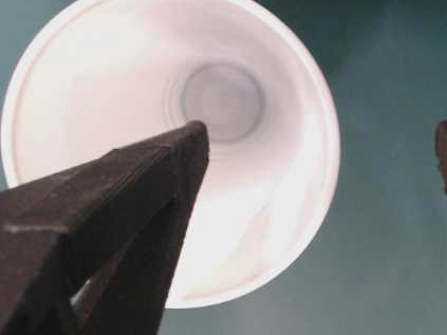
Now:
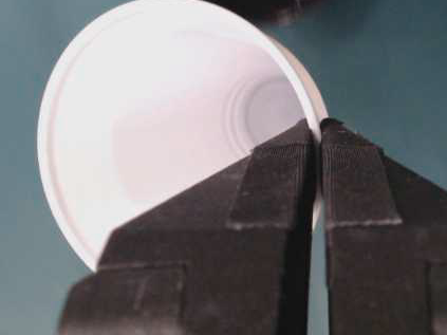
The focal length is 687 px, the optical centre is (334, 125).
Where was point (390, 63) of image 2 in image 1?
[351, 40]
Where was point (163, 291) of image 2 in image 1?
on the gripper
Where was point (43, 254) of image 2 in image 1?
out of view
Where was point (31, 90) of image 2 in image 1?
out of view
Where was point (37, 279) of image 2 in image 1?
out of view
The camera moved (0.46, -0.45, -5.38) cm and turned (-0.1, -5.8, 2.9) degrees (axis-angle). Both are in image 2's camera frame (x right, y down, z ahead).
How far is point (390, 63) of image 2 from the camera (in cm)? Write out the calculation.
In image 1: (351, 40)
Lens distortion: small
Without the rotation = (351, 40) rotated by (0.1, 5.8, -2.9) degrees = (417, 36)
Parallax in x = 417 − 390 = 27 px
Pixels from centre = 417 − 334 = 83 px
Depth = (focal length × move right − pixels from centre × move ahead) / parallax = (687 × 0.46 − 83 × (-5.38)) / 27 = (316.02 − (-446.54)) / 27 = 762.56 / 27 = 28.2 cm
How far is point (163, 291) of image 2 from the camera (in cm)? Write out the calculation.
In image 1: it moves with the camera, so can't triangulate
Depth by eye ≈ 7.9 cm
